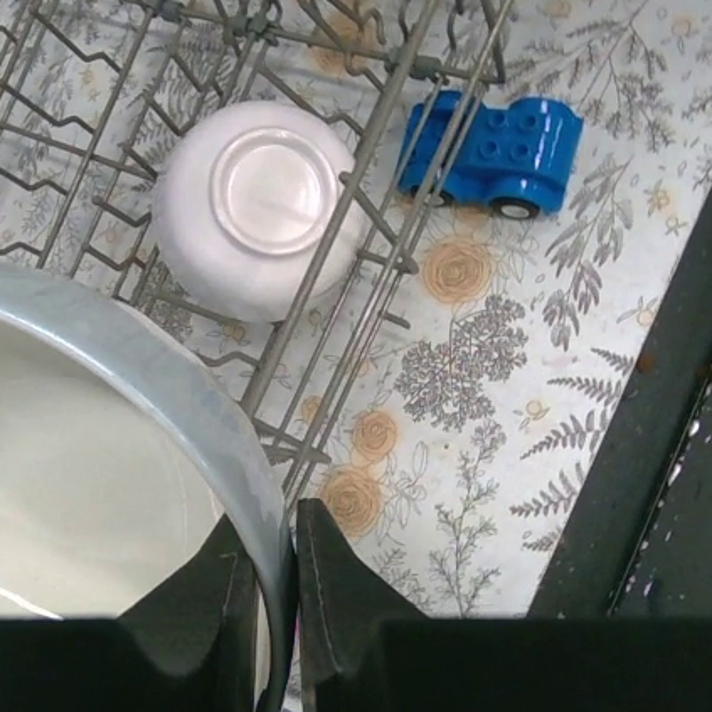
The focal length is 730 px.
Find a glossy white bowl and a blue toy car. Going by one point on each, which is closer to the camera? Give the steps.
Glossy white bowl: pixel (248, 192), depth ~ 33.2 cm
Blue toy car: pixel (512, 167), depth ~ 37.4 cm
Depths: 33.2 < 37.4
Closer to the camera: glossy white bowl
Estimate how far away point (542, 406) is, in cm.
39.0
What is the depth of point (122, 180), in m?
0.514
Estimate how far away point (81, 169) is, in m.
0.493
